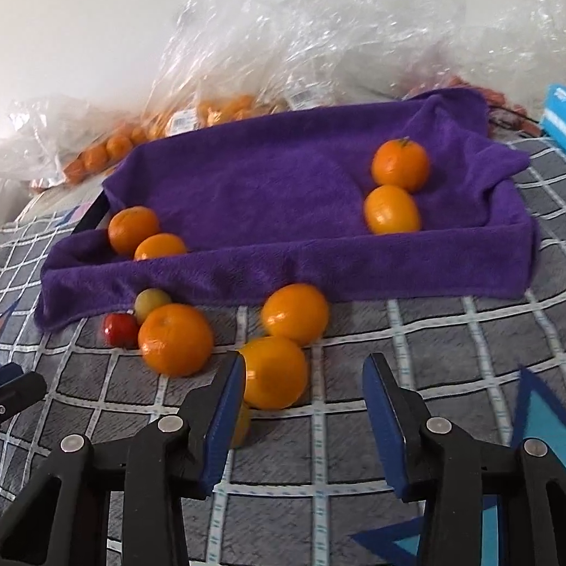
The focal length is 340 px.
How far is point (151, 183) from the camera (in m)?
0.312
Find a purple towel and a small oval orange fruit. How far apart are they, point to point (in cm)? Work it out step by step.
Purple towel: at (261, 198), depth ≈ 26.1 cm
Small oval orange fruit: at (388, 208), depth ≈ 18.9 cm
Difference in the image plane ≈ 8.5 cm
Depth difference = 26.1 - 18.9 = 7.2 cm
Straight-line distance = √(difference in the image plane² + depth difference²) = √(8.5² + 7.2²) = 11.1 cm
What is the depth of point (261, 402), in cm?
13.7
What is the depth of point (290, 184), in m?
0.269
